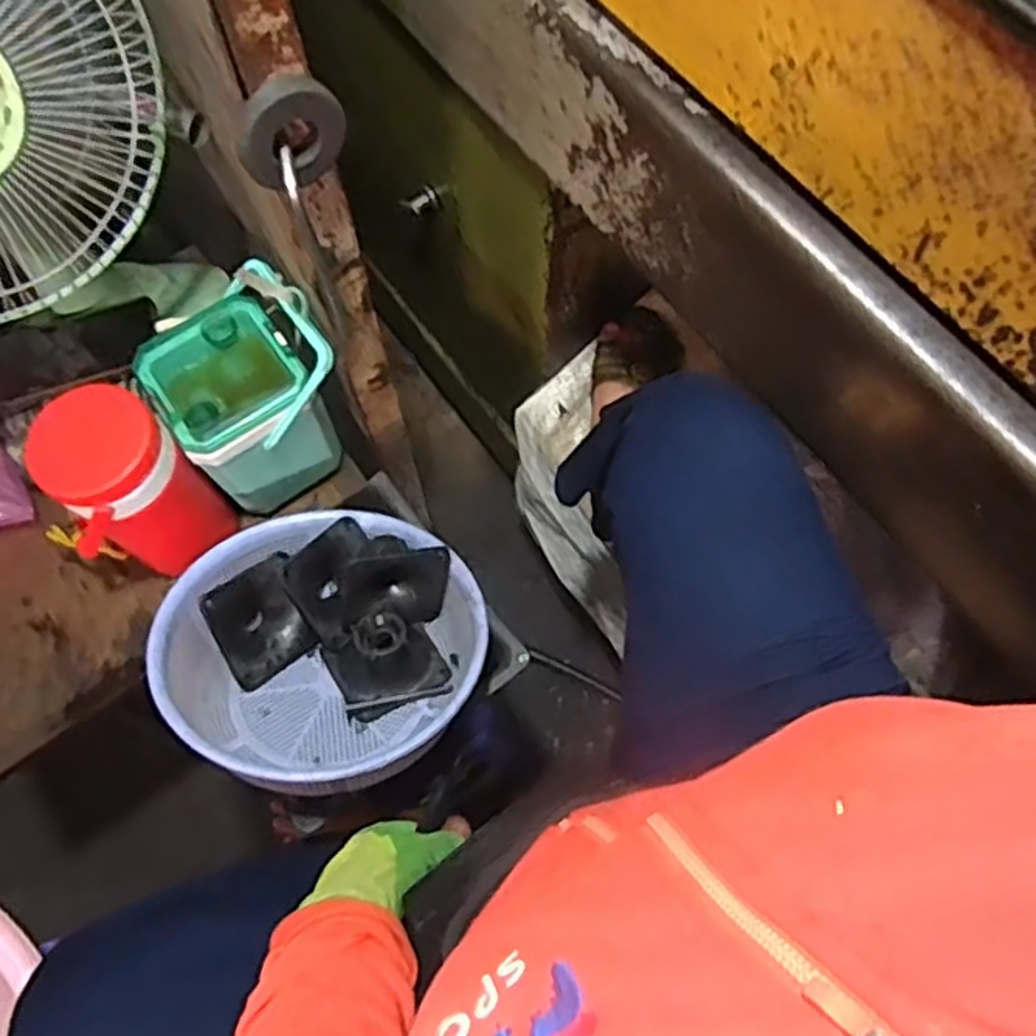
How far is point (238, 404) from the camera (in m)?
0.736
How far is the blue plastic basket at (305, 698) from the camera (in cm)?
73.2
